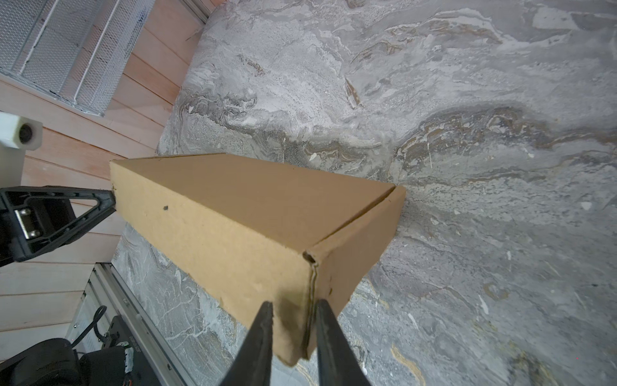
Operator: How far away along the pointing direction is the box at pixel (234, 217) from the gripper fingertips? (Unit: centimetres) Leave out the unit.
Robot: 3.1
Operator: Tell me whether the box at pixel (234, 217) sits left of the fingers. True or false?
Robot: True.
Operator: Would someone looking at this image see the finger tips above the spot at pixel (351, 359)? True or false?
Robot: True.
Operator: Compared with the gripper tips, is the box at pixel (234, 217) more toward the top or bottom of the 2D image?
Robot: Top.
